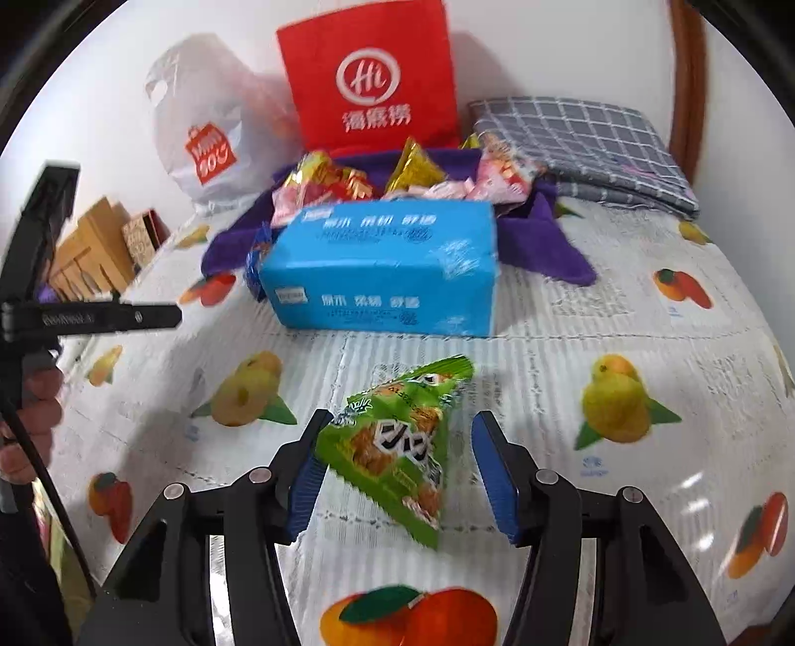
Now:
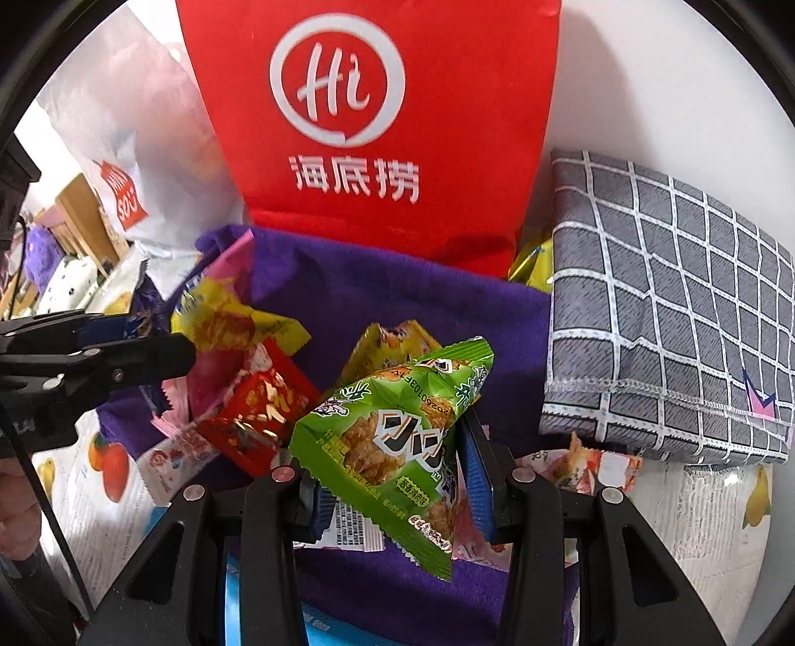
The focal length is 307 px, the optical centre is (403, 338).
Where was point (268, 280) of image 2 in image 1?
hidden
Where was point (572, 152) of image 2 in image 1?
[477, 100]
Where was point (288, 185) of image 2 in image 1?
[341, 130]
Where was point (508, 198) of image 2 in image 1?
[448, 111]
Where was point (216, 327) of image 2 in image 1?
[323, 171]
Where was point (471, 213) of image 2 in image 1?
[434, 122]
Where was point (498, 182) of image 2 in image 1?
[442, 105]
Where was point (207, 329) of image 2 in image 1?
[319, 171]
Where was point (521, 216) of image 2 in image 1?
[456, 119]
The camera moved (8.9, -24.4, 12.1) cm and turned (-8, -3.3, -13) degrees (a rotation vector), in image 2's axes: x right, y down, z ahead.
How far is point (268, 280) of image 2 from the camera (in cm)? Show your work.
Same point in image 1: hidden, so can't triangulate
Estimated depth ≈ 23.6 cm
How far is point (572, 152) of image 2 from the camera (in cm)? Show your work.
Same point in image 1: (477, 100)
Lens distortion: too large to triangulate
Estimated depth ≈ 19.9 cm
